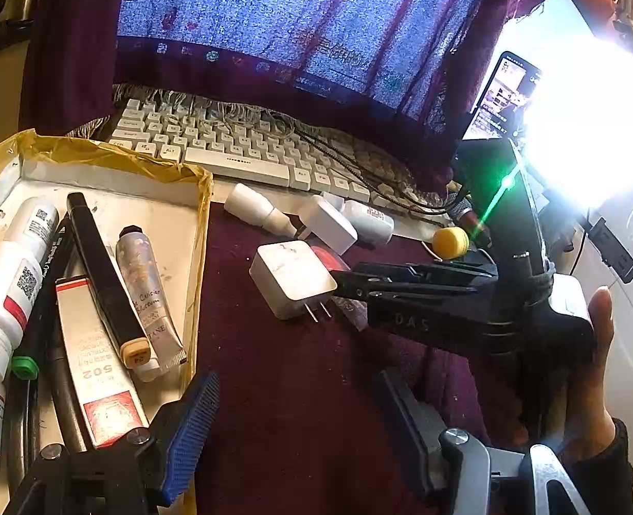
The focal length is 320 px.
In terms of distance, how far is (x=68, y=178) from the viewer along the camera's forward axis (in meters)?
0.193

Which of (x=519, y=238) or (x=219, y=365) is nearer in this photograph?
(x=519, y=238)

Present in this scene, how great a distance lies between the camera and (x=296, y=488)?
0.129m

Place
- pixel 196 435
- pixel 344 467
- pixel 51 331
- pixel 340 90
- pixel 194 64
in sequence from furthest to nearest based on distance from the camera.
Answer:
pixel 340 90 → pixel 194 64 → pixel 344 467 → pixel 51 331 → pixel 196 435

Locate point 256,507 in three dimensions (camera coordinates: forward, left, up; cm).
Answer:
(11.4, 2.7, -11.9)

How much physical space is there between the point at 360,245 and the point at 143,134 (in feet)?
0.781

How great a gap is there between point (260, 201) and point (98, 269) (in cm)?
14.9

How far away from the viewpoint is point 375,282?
18.9cm

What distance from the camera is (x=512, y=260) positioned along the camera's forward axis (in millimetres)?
123

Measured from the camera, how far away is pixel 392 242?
345mm

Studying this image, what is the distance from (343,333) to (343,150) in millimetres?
248

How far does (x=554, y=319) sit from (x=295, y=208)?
9.66 inches

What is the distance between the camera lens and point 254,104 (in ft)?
1.061

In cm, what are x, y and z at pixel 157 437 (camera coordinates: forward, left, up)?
(6.8, 4.4, -4.9)

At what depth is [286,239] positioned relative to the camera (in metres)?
0.264

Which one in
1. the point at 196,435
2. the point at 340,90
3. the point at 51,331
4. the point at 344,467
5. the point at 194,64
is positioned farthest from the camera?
the point at 340,90

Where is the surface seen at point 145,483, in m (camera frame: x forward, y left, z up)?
(0.052, 0.040, -0.053)

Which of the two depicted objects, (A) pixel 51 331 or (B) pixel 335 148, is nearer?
(A) pixel 51 331

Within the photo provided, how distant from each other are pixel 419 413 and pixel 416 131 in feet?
1.259

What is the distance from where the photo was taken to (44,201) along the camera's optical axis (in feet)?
0.471

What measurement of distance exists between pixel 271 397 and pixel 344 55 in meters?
0.345

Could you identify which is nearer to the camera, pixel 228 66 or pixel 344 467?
pixel 344 467

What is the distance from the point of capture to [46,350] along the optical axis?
0.099 meters
